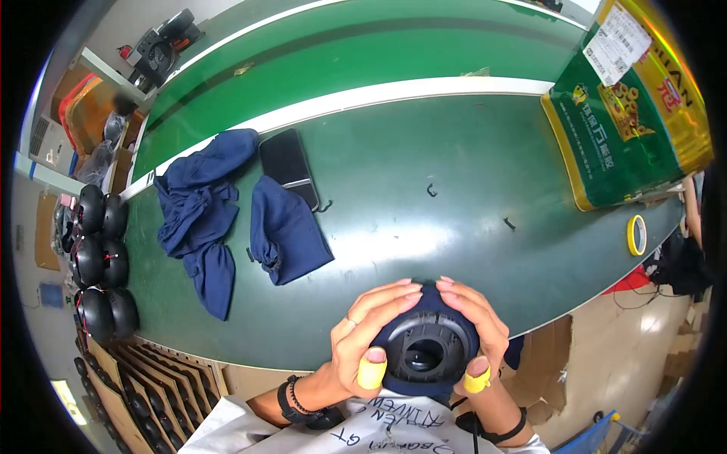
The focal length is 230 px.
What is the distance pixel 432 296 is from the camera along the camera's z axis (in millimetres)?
210

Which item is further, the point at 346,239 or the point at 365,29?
the point at 365,29

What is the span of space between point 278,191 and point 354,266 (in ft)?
0.472

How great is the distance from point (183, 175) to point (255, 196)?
0.159m

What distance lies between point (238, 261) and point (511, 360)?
49.06 inches

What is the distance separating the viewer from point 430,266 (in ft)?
0.957

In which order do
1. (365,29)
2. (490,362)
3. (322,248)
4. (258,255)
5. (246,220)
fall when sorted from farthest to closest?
(365,29) → (246,220) → (322,248) → (258,255) → (490,362)

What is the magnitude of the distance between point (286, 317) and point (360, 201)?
7.76 inches

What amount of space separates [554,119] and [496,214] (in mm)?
235

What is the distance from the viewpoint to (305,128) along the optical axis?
347mm

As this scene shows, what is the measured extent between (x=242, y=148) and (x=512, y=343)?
125.0cm

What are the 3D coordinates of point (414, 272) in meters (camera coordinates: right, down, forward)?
(0.063, 0.071, 0.295)

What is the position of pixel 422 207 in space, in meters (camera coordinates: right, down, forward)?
(0.074, -0.015, 0.306)

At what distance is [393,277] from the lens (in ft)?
0.971

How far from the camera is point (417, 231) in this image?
301 millimetres

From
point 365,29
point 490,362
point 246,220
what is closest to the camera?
point 490,362

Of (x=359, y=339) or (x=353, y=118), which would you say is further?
(x=353, y=118)

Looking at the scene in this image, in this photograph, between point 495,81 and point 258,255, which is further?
point 495,81

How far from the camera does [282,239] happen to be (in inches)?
11.77

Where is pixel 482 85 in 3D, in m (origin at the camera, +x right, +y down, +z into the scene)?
(0.207, -0.238, 0.330)

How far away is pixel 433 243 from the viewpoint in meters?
0.296

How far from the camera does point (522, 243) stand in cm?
28.0

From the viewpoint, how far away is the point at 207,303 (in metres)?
0.310
